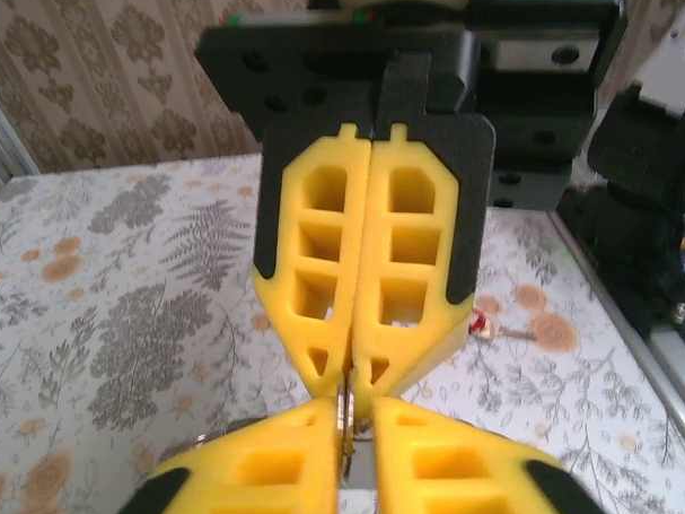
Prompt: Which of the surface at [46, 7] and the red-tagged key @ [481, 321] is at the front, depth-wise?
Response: red-tagged key @ [481, 321]

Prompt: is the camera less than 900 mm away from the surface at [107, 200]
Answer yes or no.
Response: Yes

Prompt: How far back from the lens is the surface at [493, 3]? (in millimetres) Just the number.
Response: 100

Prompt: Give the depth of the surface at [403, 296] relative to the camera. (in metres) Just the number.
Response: 0.101

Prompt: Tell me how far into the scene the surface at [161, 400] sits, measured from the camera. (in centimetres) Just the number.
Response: 34.7

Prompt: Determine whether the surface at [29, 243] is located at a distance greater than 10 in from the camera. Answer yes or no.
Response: Yes

